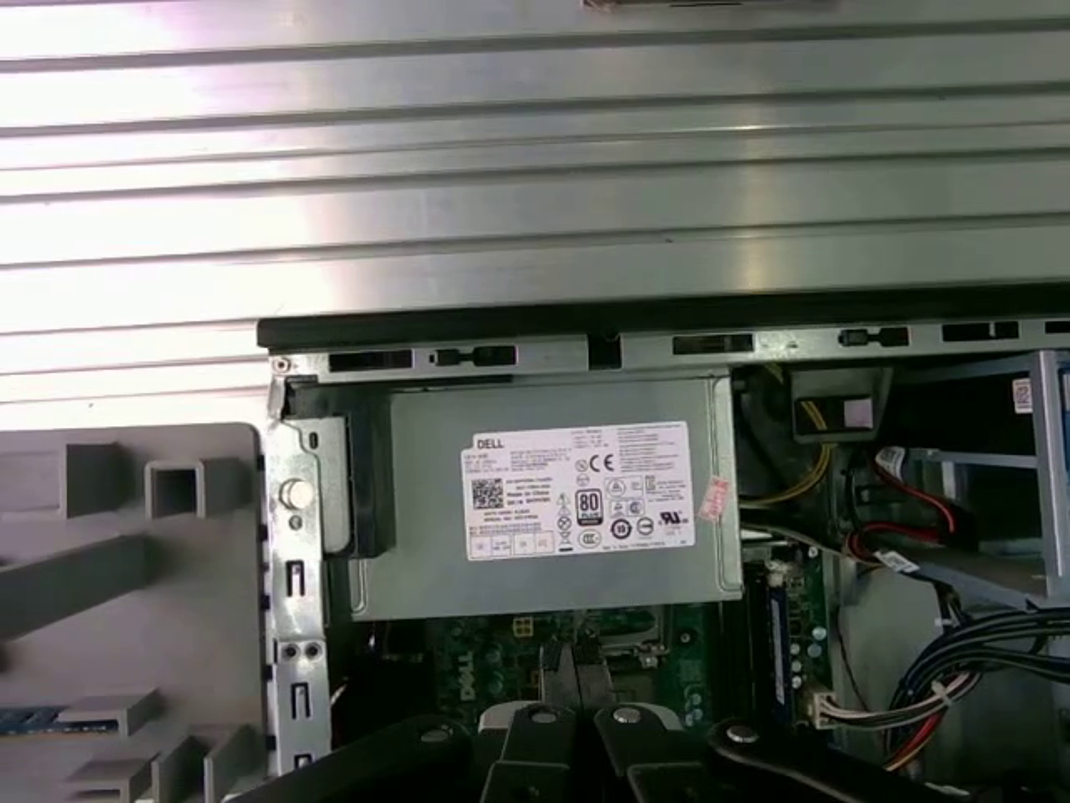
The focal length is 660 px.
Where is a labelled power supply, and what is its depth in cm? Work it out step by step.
Position in the image: (552, 504)
Edge pixels: (328, 506), (721, 485)
Size in the image = √((721 − 328)² + (506 − 485)²) = 394 px
Real size ≈ 13.0 cm
Depth = focal length × real size / size in the image = 660 × 13.0 / 394 = 21.8 cm
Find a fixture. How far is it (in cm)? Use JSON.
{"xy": [117, 571], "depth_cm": 34.5}
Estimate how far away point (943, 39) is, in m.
0.397
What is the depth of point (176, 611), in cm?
36.8
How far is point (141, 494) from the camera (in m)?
0.371
